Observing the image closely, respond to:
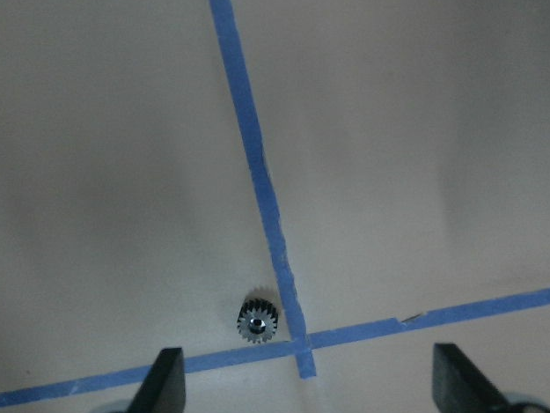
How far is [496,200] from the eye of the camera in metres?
0.207

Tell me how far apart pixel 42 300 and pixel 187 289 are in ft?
0.275

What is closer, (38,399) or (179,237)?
(179,237)

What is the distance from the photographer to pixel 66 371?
24.3cm

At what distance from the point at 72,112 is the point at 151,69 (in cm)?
4.6

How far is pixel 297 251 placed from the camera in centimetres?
21.8

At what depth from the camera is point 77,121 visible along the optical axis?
0.206 m

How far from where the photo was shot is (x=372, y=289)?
0.726ft

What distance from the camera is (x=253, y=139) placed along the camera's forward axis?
0.204m

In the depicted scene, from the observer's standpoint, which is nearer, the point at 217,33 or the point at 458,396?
the point at 458,396

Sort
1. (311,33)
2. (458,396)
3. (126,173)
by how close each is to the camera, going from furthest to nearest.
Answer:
(126,173) > (311,33) > (458,396)

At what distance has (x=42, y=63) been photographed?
0.655 ft

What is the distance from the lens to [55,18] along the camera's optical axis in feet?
0.637

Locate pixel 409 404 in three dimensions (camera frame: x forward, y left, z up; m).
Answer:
(0.238, -0.079, -0.116)

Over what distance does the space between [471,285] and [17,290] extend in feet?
0.825

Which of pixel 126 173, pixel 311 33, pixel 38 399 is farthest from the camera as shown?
pixel 38 399

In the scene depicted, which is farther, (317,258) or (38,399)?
(38,399)

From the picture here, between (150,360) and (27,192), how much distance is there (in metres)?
0.115

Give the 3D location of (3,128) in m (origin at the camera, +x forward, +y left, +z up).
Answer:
(0.208, 0.139, 0.040)

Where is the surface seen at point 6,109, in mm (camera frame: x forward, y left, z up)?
(206, 136, 49)

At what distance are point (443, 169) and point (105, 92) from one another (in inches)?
6.78

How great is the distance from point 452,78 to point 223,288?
0.516ft

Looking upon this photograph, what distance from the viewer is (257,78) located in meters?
0.197
